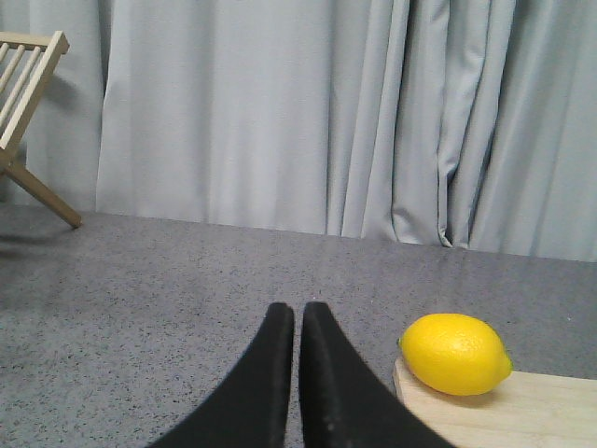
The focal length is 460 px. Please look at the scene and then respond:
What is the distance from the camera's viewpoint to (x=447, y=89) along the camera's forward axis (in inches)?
26.00

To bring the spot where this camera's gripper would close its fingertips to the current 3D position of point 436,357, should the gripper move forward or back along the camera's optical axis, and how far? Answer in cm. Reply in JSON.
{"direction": "forward", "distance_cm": 26.6}

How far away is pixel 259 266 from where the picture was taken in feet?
2.073

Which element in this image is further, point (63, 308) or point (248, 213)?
point (248, 213)

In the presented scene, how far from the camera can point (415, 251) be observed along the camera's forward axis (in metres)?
0.730

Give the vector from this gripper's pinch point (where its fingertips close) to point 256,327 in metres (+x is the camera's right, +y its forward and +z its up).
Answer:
(-0.046, 0.383, -0.099)

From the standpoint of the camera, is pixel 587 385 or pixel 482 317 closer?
pixel 587 385

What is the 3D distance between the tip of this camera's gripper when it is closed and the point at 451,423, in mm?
316

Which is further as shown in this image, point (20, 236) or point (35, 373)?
point (20, 236)

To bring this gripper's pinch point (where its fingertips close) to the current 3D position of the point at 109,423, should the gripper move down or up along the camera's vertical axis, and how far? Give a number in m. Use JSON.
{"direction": "down", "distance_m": 0.137}

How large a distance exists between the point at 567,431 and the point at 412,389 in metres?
0.124

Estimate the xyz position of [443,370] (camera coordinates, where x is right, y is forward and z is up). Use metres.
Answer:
(0.118, 0.378, -0.135)

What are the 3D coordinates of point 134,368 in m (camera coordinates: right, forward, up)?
(-0.150, 0.424, -0.149)

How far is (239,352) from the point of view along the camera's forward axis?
0.458 meters

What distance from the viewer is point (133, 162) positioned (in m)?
0.725

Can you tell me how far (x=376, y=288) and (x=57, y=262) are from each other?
0.412m

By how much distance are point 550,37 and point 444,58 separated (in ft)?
0.485

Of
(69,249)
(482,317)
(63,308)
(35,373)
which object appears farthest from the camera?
(69,249)

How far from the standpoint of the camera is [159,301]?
20.78 inches

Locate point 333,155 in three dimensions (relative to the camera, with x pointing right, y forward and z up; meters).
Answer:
(0.055, 0.732, 0.080)

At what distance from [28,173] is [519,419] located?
57.6 centimetres

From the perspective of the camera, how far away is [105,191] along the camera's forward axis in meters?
0.744

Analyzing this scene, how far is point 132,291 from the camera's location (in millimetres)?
544

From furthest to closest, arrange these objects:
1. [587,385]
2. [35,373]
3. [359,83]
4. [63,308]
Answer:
1. [359,83]
2. [63,308]
3. [587,385]
4. [35,373]

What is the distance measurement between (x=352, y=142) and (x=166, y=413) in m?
0.471

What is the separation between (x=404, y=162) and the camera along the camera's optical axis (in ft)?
2.349

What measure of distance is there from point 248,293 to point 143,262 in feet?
0.509
